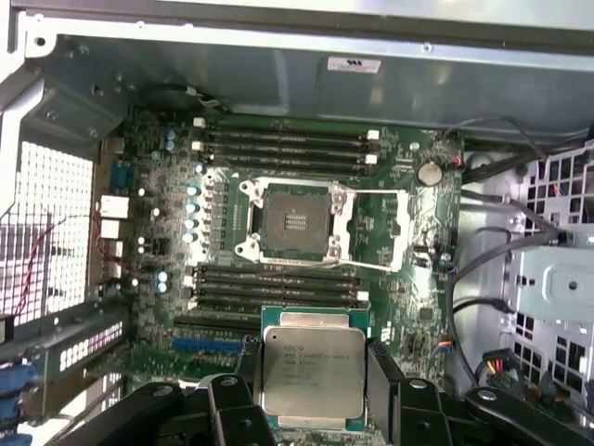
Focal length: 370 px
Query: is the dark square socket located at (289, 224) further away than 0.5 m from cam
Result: no
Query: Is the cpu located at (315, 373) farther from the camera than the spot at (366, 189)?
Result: no
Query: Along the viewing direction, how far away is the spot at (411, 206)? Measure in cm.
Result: about 32.5 cm
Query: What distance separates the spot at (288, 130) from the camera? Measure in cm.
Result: about 32.1 cm
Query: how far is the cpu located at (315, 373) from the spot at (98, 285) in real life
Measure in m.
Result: about 0.231 m
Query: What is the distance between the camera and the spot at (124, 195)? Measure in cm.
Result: about 32.8 cm
